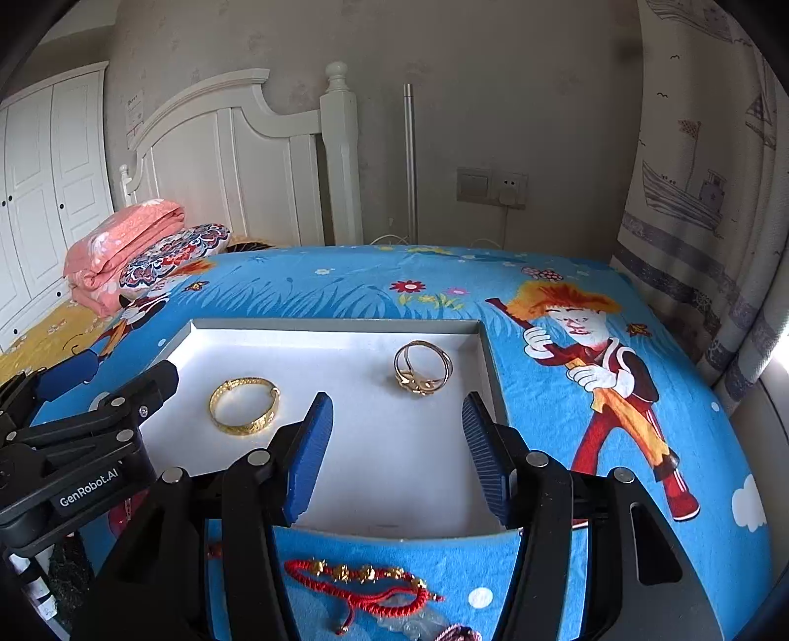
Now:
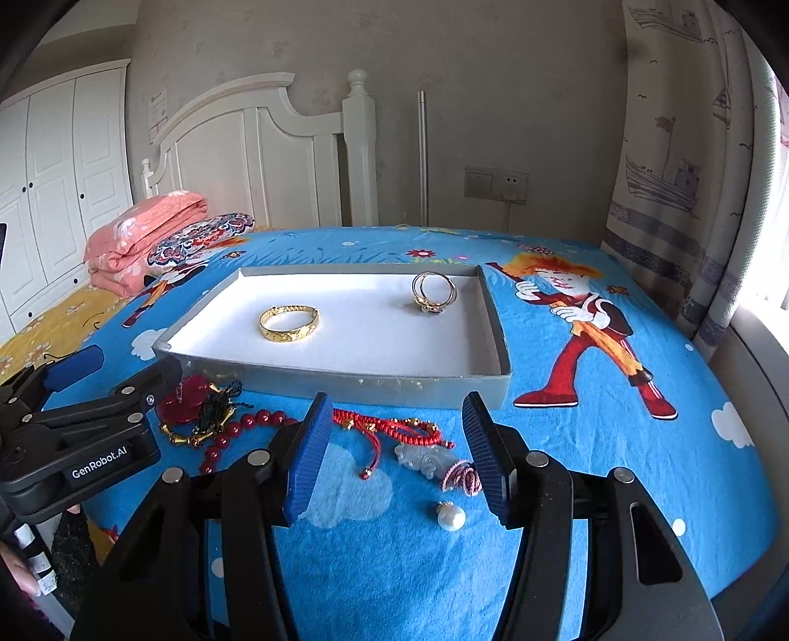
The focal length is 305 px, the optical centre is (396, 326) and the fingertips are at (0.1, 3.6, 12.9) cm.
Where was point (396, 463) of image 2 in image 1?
[374, 623]
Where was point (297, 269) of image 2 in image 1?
[256, 323]
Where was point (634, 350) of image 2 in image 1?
[661, 425]
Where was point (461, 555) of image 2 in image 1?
out of view
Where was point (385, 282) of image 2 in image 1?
[362, 340]
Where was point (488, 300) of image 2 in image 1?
[491, 369]
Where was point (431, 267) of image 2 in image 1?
[419, 324]
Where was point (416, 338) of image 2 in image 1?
[400, 436]
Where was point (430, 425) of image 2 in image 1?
[415, 579]
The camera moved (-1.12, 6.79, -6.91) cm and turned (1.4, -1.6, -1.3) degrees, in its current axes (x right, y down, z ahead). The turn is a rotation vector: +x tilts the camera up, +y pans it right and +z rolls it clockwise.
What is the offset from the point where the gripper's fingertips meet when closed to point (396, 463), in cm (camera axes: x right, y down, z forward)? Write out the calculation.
Same point in image 1: (374, 623)
Lens distortion: too large to triangulate
Estimated depth ≈ 16.4 cm
Right of the camera ≈ 0.0 cm
Down from the camera ≈ 8.0 cm
From the fingertips = (right, down, depth) - fingertips = (0.0, 8.0, 16.4) - (0.1, 3.6, 12.9) = (-0.1, 4.4, 3.5) cm
Between the fingers? no
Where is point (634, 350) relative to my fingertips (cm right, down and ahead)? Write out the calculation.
Same point in image 1: (661, 425)
Lens distortion: too large to triangulate
Estimated depth ≈ 23.4 cm
Right of the camera ≈ 23.7 cm
Down from the camera ≈ 2.4 cm
From the fingertips = (right, down, depth) - fingertips = (23.7, 2.4, 23.4) - (0.1, 3.6, 12.9) = (23.6, -1.2, 10.5) cm
Between the fingers? no
